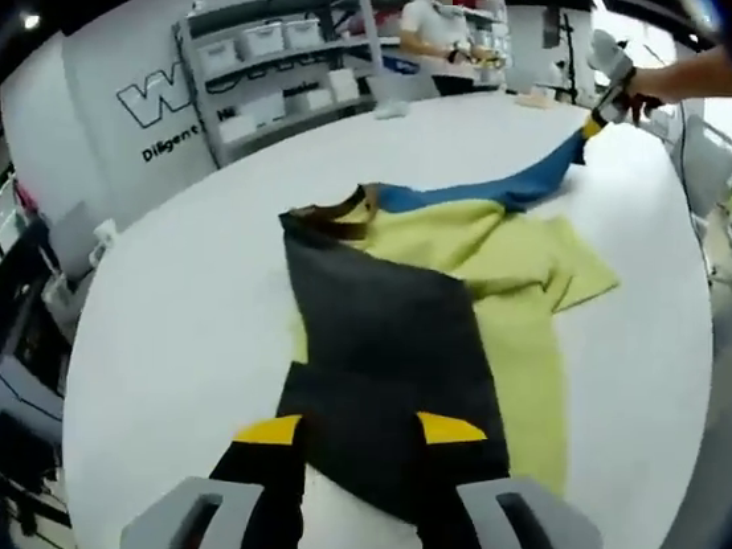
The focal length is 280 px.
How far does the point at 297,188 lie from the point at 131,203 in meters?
2.264

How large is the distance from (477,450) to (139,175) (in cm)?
266.8

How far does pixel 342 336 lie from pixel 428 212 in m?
0.187

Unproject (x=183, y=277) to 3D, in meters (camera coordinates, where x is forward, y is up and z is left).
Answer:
(0.342, 0.000, 0.261)

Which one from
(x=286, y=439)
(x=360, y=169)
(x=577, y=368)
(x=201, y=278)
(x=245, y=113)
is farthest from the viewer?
(x=245, y=113)

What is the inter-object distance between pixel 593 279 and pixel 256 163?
82.3 centimetres

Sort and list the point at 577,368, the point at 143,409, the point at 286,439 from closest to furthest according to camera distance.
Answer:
the point at 286,439 → the point at 577,368 → the point at 143,409

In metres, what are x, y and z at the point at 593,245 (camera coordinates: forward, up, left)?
(0.250, 0.039, -0.268)

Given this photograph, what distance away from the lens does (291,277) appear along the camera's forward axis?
0.242m

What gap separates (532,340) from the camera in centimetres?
17.7

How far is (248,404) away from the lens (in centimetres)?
18.6

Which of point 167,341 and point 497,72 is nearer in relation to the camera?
point 167,341

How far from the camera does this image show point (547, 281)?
0.201 meters

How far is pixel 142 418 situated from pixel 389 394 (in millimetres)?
238

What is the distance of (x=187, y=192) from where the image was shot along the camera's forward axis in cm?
71.9

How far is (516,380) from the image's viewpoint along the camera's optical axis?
0.532ft

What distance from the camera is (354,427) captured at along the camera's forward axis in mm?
145

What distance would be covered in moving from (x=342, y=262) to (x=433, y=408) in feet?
0.476

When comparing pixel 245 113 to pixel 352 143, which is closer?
pixel 352 143

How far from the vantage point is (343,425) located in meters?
0.148

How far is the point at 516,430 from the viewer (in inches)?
5.38

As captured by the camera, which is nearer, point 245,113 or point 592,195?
point 592,195

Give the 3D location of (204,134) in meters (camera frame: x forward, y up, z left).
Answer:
(1.931, 1.241, 1.388)
